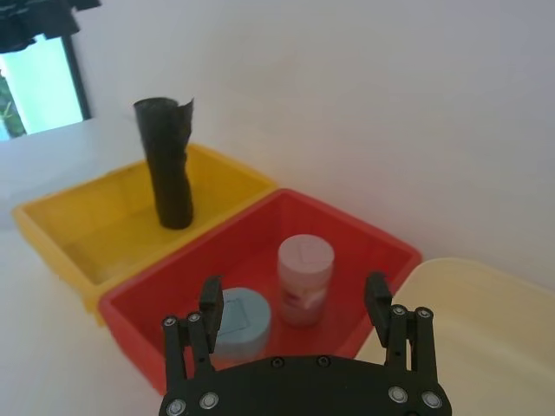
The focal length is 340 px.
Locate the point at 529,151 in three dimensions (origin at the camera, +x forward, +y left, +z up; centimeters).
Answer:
(30.4, -22.6, 5.0)

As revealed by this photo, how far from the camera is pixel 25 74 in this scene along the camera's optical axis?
1.17m

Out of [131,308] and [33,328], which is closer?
[131,308]

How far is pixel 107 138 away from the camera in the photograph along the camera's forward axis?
26.04 inches

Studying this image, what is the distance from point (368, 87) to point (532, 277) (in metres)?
0.26

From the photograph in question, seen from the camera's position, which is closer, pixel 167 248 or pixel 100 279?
pixel 167 248

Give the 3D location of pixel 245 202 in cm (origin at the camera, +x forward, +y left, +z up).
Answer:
(39.0, 3.6, 0.6)

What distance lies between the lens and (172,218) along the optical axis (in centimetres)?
43.5

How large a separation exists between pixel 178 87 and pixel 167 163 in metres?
0.25

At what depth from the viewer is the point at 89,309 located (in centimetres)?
32.5

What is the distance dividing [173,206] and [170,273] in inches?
5.16

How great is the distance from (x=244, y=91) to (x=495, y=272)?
0.38m

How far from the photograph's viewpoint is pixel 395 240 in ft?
1.14

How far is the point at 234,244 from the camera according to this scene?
14.59 inches

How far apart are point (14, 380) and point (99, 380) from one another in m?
0.07

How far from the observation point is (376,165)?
407 millimetres

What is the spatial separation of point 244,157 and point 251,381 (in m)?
0.47

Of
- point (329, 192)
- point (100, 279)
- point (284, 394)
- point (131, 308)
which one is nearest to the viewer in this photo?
point (284, 394)

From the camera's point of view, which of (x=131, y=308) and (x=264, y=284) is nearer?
(x=131, y=308)

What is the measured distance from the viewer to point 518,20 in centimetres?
27.1

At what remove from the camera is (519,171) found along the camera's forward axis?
316mm

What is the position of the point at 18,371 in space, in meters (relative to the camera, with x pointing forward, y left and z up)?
(0.290, 0.222, -0.140)

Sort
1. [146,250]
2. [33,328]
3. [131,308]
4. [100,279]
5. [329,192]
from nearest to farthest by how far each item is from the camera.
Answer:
[131,308], [33,328], [100,279], [146,250], [329,192]
